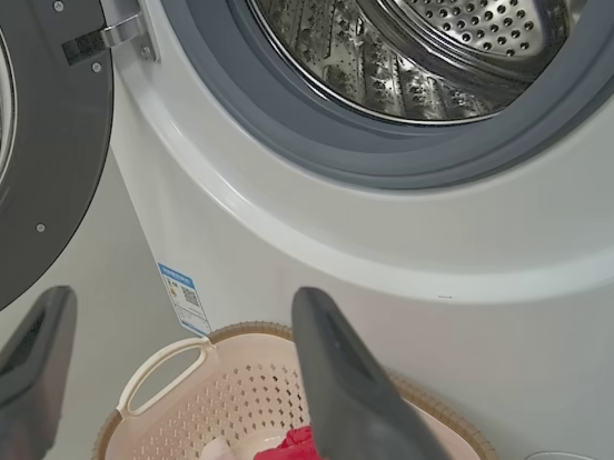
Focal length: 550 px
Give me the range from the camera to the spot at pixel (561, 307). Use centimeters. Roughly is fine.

About 34 cm from the camera.

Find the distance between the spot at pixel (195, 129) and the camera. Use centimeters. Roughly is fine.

About 46 cm.

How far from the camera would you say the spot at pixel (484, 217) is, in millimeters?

Roughly 355 mm.

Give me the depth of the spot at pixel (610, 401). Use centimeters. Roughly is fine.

About 35 cm.

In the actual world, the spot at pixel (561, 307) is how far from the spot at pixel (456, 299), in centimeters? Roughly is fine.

Approximately 6 cm.

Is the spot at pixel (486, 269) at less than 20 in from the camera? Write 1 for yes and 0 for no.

1

